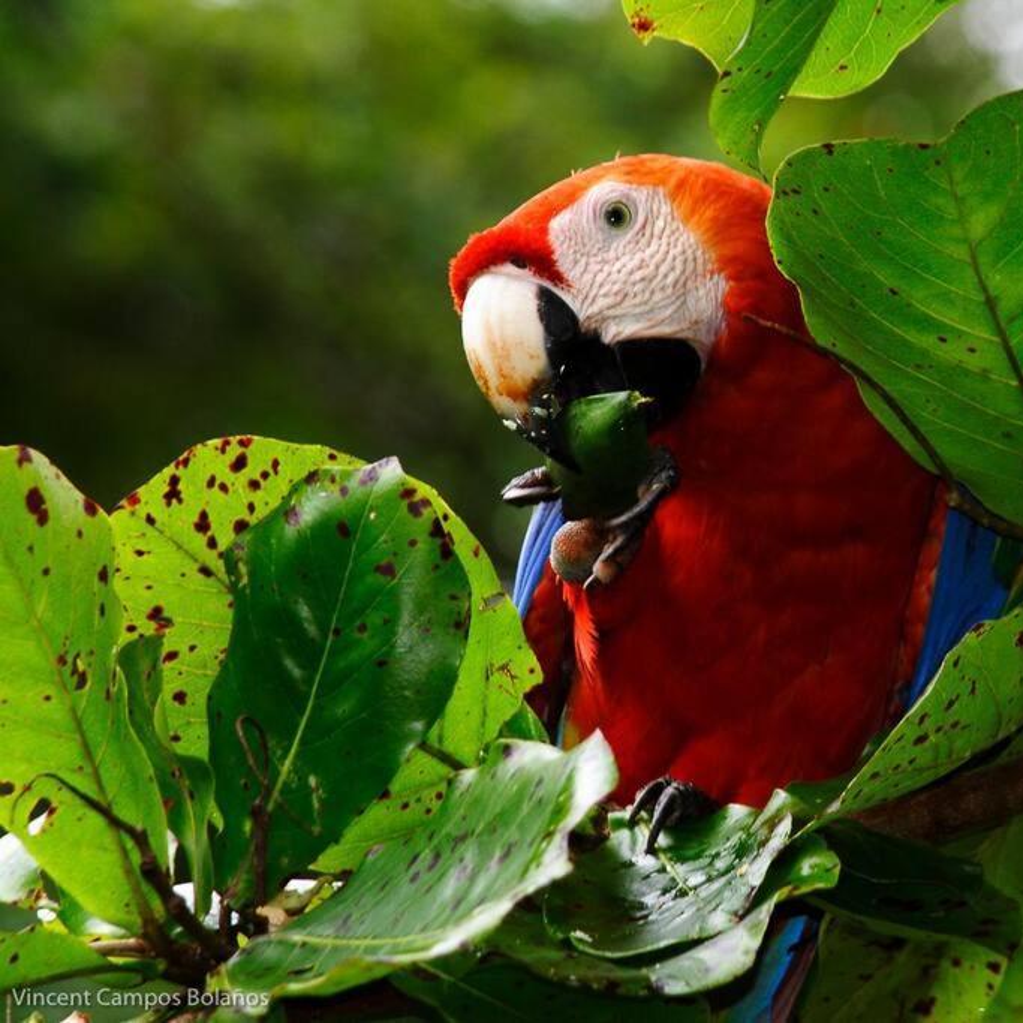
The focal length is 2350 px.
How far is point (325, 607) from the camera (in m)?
0.770
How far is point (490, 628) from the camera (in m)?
0.835
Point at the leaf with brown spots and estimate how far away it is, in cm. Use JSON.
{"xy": [1011, 301], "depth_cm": 80.0}
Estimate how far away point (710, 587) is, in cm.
117.1
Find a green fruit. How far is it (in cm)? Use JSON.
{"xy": [602, 454], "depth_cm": 92.4}
